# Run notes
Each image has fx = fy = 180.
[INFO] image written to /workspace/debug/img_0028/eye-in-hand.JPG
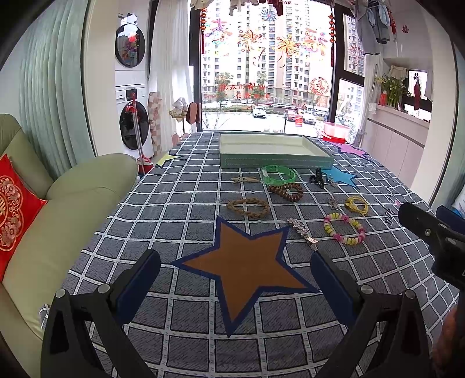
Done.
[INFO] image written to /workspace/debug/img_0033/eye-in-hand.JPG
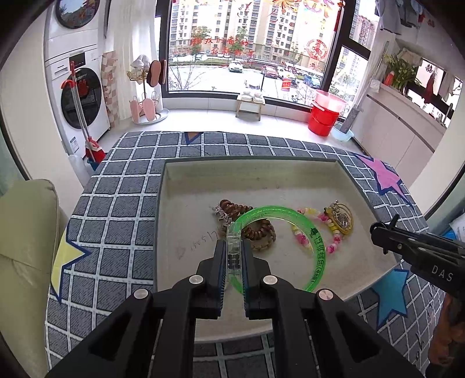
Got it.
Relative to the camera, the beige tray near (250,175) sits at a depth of 253 mm.
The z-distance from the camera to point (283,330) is 46 mm.
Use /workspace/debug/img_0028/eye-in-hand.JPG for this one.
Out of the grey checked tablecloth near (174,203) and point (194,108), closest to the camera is the grey checked tablecloth near (174,203).
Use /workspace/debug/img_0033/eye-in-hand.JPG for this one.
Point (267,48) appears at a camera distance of 1294 mm.
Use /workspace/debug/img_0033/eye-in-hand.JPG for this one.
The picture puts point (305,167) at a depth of 269 mm.
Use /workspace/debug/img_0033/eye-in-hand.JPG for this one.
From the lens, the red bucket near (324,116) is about 1505 mm away.
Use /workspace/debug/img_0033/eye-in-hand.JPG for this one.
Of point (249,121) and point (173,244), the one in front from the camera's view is point (173,244).
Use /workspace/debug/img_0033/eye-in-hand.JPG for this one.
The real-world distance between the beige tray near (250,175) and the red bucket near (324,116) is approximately 1726 mm.
